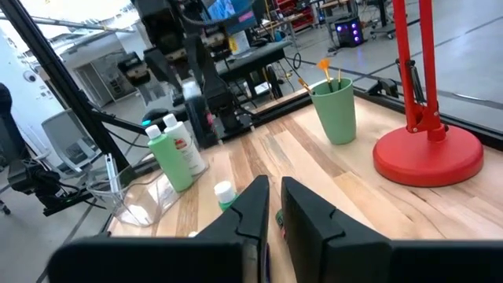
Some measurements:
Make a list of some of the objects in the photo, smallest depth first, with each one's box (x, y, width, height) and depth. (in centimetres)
- green paint bottle: [214, 181, 24, 30], 37.7 cm
- red desk lamp: [373, 0, 110, 187], 39.0 cm
- green cup: [310, 79, 46, 66], 50.3 cm
- green paint bottle: [145, 125, 48, 68], 58.7 cm
- white paint bottle: [163, 114, 43, 61], 60.0 cm
- clear plastic container: [87, 167, 94, 60], 65.1 cm
- gray office chair: [42, 109, 59, 70], 275.3 cm

